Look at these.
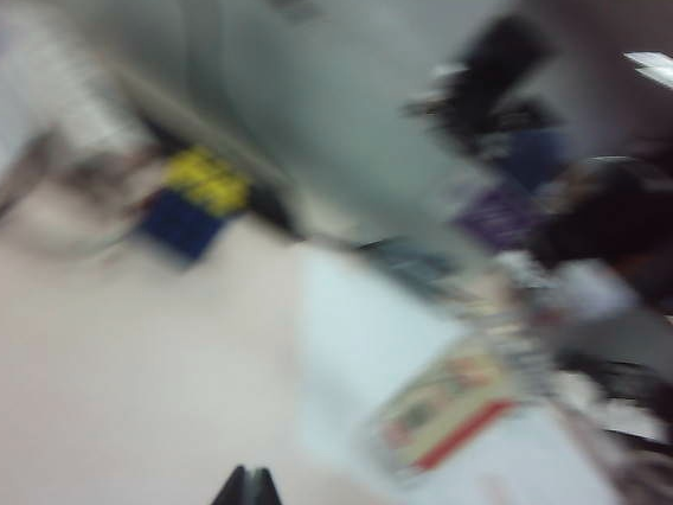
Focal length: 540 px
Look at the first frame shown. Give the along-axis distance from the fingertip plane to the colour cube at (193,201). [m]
0.307 meters
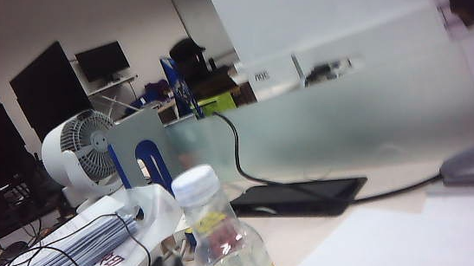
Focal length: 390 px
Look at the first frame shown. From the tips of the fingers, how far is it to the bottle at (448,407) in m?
0.303 meters
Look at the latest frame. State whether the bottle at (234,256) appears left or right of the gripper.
right
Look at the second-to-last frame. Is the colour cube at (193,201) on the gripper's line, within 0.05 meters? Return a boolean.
false
